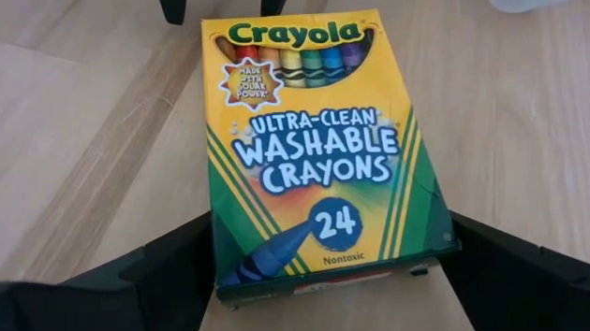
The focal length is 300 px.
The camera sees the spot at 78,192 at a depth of 112 millimeters.
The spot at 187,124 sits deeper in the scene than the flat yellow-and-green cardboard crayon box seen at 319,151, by 29 millimeters.
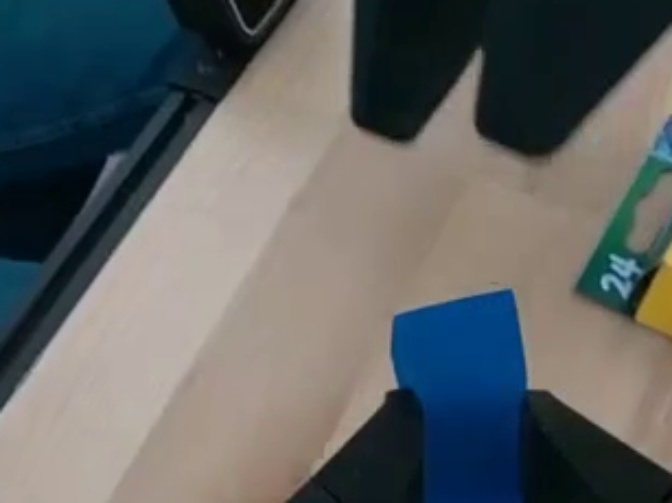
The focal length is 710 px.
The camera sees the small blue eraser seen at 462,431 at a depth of 103 millimeters.
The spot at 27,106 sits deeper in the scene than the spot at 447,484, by 459 millimeters.
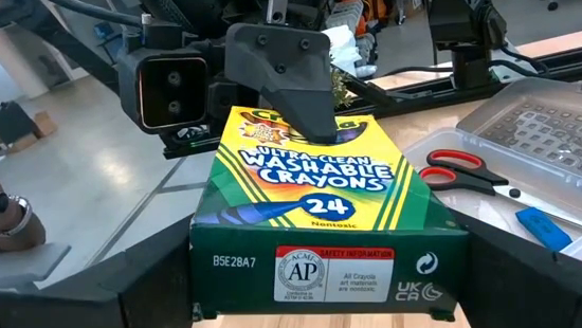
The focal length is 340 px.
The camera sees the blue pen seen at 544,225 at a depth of 313 millimeters.
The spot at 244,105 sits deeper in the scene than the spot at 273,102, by 49 millimeters.
